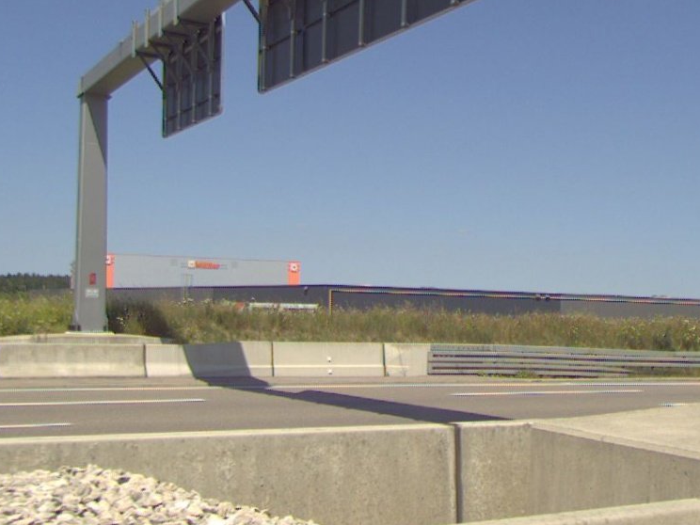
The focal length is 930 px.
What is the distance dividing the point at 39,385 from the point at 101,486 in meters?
16.2

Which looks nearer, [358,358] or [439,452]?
[439,452]

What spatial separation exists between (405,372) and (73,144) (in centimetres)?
1071

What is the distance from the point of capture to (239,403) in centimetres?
1559

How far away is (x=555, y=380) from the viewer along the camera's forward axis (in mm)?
23327

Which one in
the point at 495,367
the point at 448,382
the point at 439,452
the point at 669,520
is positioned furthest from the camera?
the point at 495,367

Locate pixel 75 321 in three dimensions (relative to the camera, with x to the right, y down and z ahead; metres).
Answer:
(-7.31, 1.54, 24.84)

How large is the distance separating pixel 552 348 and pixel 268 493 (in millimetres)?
25272

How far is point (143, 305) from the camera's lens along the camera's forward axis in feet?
88.9

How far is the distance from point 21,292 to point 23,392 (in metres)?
10.0

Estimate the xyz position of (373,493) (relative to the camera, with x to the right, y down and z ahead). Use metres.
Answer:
(0.15, 1.36, 5.60)

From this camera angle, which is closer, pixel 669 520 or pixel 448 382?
pixel 669 520

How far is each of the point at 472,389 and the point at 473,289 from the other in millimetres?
60021

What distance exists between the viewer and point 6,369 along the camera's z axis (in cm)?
2173

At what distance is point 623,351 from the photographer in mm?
30860

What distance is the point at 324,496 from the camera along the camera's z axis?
17.8 feet

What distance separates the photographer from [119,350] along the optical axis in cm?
2321

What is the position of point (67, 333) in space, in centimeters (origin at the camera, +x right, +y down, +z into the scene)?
(-736, 181, 2425)

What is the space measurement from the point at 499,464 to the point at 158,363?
18490mm

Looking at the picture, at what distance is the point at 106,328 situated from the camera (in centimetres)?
2473

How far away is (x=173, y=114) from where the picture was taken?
20.5 m

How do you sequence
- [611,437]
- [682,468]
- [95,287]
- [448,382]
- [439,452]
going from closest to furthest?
[682,468] < [611,437] < [439,452] < [448,382] < [95,287]

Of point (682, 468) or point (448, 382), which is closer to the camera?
point (682, 468)
